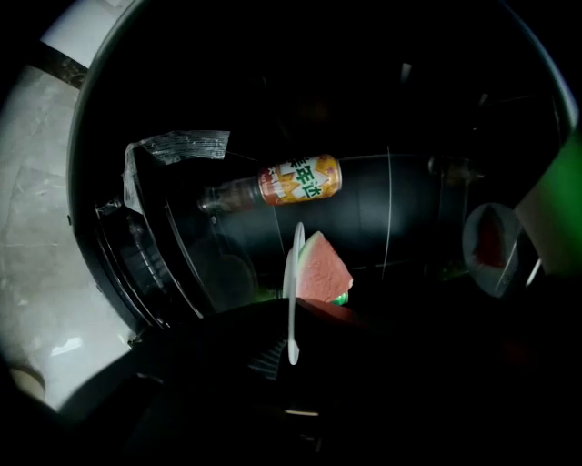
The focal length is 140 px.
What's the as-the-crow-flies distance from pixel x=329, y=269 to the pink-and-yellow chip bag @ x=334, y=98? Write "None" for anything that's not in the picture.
None
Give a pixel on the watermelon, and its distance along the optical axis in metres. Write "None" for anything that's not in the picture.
x=323, y=268, 0.139 metres
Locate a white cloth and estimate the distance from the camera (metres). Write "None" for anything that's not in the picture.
None
